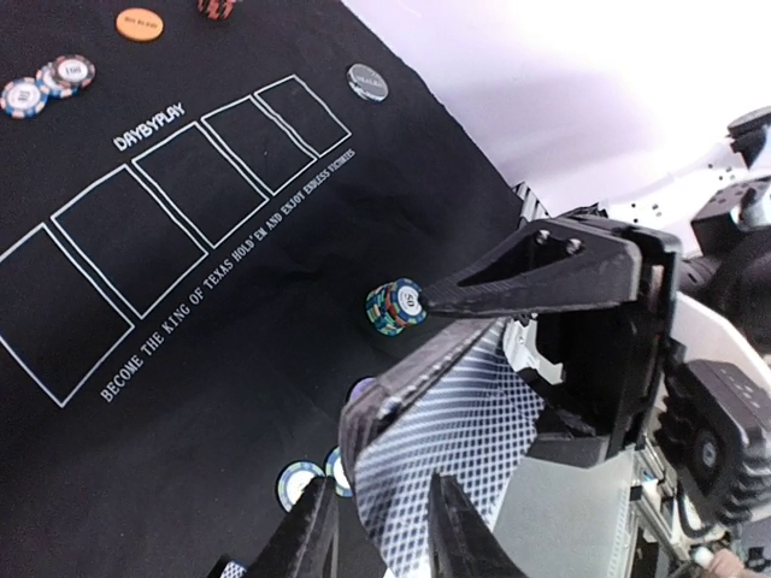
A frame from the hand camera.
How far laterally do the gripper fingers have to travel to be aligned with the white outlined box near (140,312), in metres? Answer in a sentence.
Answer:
The lateral move that lines the hand up with the white outlined box near (140,312) is 0.155 metres left.
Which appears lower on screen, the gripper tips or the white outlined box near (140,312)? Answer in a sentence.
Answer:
In the photo, the gripper tips appear lower than the white outlined box near (140,312).
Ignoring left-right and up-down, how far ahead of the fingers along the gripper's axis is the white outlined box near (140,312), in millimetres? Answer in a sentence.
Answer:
In the gripper's forward direction, the gap from the tips to the white outlined box near (140,312) measures 137 millimetres.
